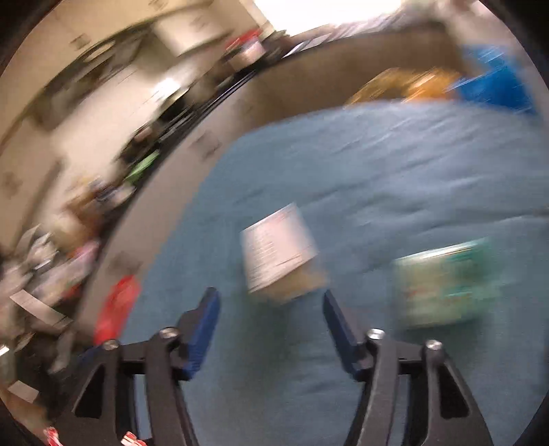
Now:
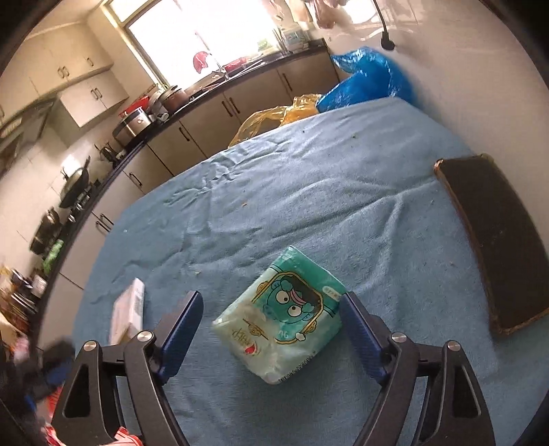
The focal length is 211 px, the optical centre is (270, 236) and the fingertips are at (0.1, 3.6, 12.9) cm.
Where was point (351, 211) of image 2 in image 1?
[508, 215]
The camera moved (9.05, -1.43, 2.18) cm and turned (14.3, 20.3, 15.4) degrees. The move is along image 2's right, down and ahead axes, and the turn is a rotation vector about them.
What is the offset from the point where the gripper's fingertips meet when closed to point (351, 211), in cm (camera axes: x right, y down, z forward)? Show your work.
Match in image 1: (508, 215)
Lens distortion: too large to triangulate
Depth by eye ~ 16.6 cm
Right of the camera ~ 6.7 cm
Down from the camera ~ -2.1 cm
From the fingertips = (right, down, depth) - fingertips = (6.7, -2.1, 16.6) - (0.1, 3.6, 12.9) = (6.6, -5.7, 3.7) cm
Is that point where the fingertips would close? no
